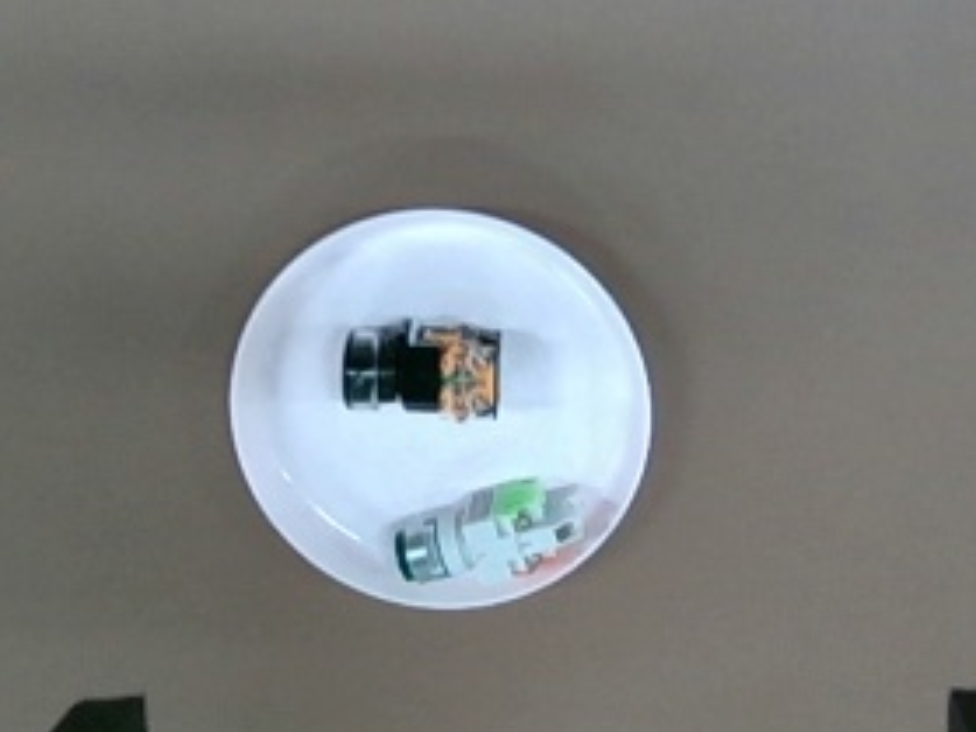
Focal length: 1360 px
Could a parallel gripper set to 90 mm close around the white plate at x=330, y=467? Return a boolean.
false
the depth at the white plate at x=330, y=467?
The camera is 612 mm from the white plate at x=330, y=467.
